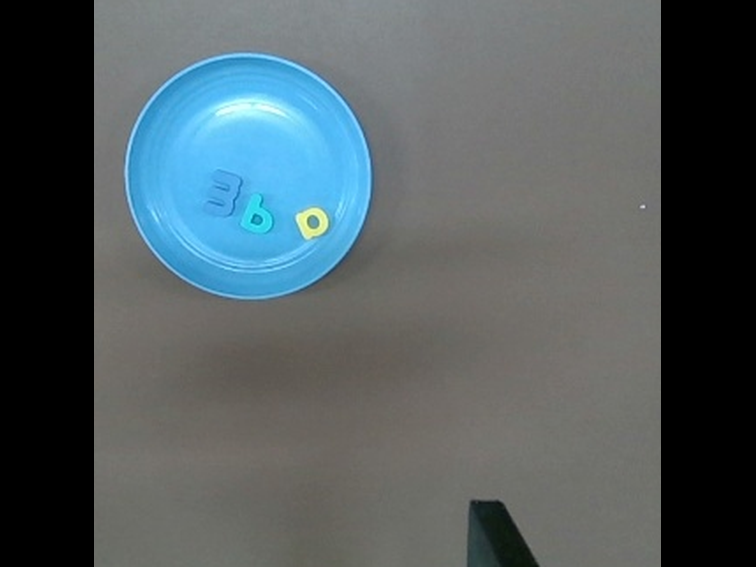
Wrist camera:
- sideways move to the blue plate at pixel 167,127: Left: 10.8 centimeters
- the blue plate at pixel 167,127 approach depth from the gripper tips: 40.1 centimeters
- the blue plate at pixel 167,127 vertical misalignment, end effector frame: Up: 13.3 centimeters
